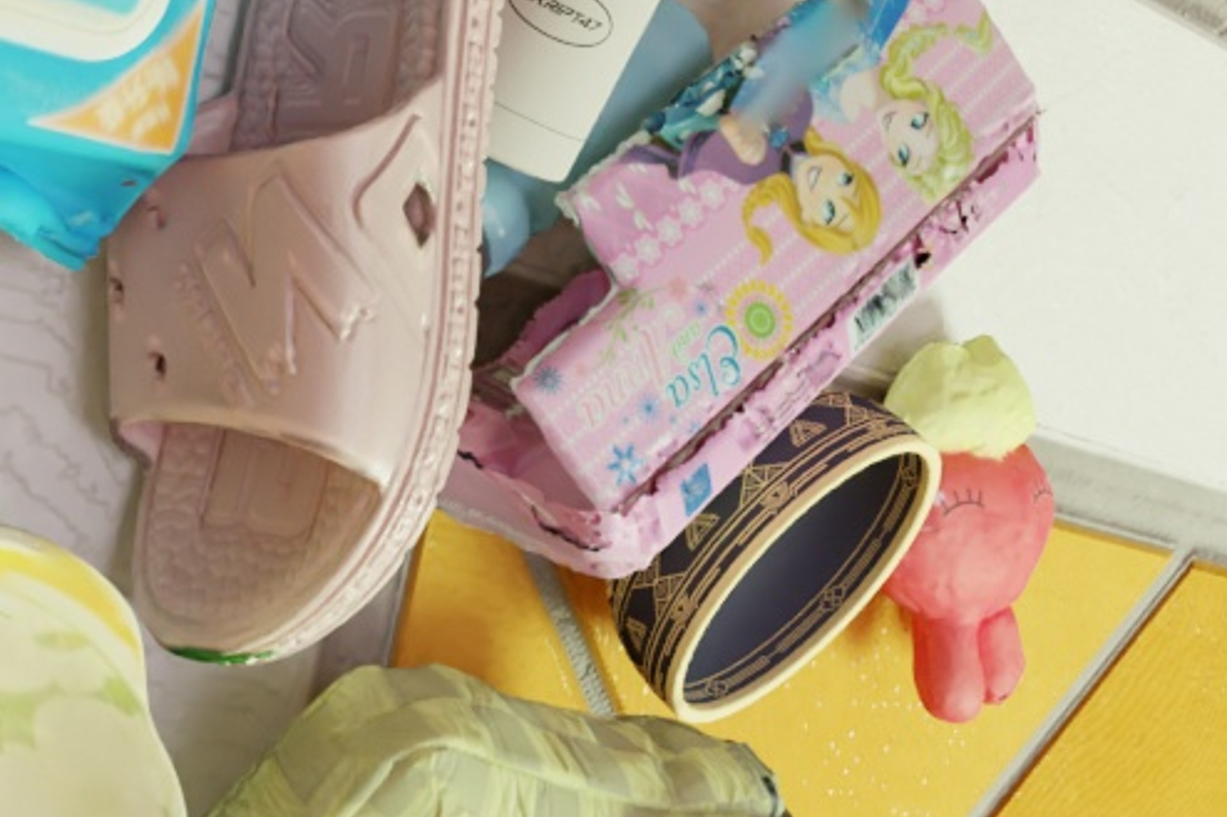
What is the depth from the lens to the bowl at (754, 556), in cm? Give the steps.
Edge pixels: (645, 681), (919, 435)
Actual size across the view ≈ 11.4 cm
Size in the image = √((919 − 645)² + (681 − 435)²) = 368 px
Focal length ≈ 2280 px
Depth = focal length × actual size / size in the image = 2280 × 11.4 / 368 = 70.6 cm
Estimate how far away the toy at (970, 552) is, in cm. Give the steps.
Edge pixels: (967, 339), (972, 719)
Actual size across the view ≈ 13.4 cm
Size in the image = √((972 − 967)² + (719 − 339)²) = 380 px
Depth = focal length × actual size / size in the image = 2280 × 13.4 / 380 = 80.4 cm
